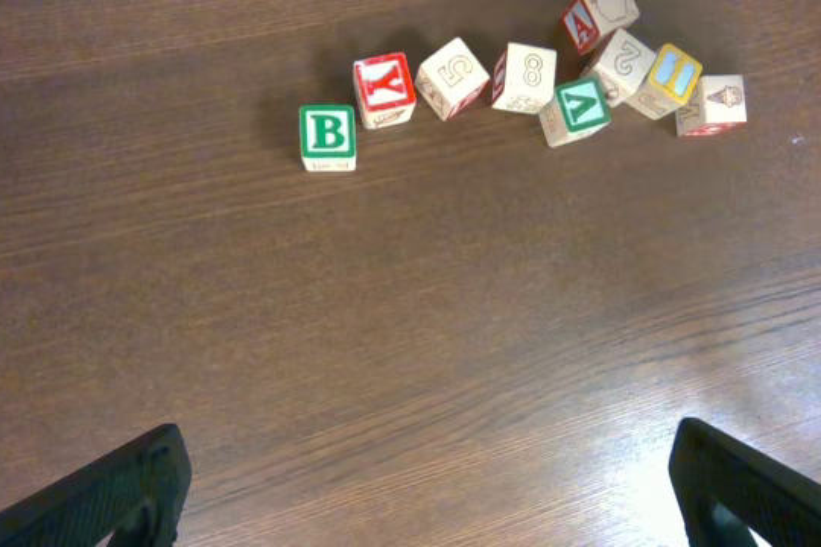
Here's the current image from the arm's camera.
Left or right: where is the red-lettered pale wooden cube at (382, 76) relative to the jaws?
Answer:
Left.
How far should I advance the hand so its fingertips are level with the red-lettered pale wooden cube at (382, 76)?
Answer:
0.228 metres.
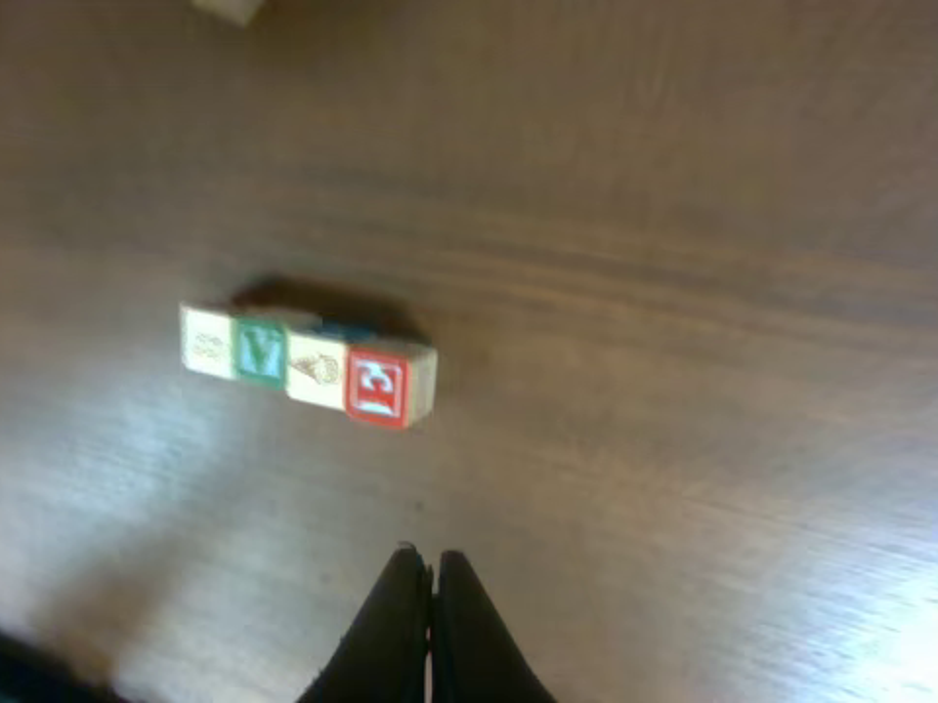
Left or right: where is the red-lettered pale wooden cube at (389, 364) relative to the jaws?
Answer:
Left.
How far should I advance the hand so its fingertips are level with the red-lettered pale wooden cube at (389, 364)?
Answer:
0.160 metres.
